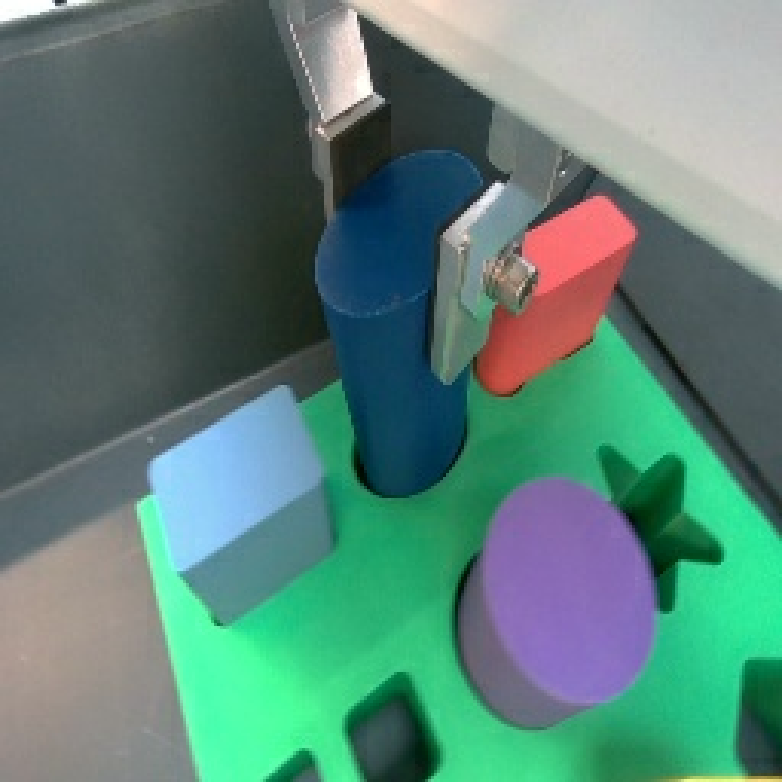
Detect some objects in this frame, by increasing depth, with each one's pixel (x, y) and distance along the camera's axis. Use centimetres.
purple cylinder: [557, 606], 13.6 cm
light blue block: [242, 505], 14.7 cm
green shape sorting board: [273, 685], 17.2 cm
red block: [581, 255], 19.3 cm

